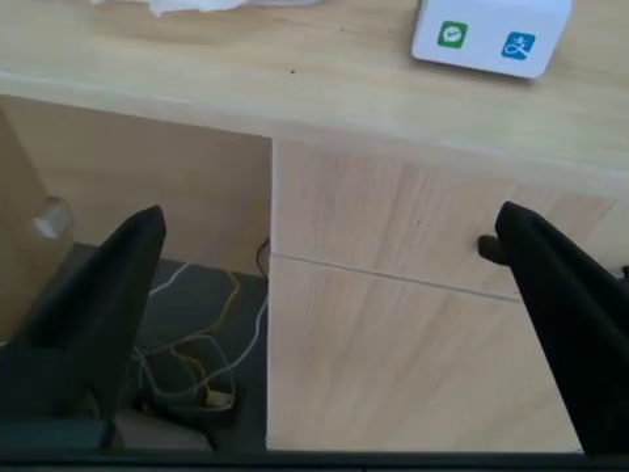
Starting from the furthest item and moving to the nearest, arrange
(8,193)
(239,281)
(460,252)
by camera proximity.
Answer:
(239,281), (8,193), (460,252)

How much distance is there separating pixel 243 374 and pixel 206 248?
365mm

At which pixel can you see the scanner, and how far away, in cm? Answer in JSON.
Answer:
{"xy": [493, 32], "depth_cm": 30.0}

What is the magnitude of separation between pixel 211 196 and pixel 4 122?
497 mm

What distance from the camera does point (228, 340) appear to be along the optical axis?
117.2cm

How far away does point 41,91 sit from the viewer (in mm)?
284

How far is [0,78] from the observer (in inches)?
11.13

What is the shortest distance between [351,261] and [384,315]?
0.325 ft

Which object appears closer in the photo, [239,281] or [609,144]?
[609,144]

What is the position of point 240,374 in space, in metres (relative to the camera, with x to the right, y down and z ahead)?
(-0.200, 0.368, 1.130)

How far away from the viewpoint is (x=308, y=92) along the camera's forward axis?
0.975 feet

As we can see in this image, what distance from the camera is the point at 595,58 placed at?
14.08 inches

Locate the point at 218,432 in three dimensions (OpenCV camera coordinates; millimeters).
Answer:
(-241, 487, 1051)

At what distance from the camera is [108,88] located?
28.1cm

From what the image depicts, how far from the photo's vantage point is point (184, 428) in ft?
3.44

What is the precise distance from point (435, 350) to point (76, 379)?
1.601 ft

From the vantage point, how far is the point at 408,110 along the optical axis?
0.30m

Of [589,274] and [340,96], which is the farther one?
[340,96]
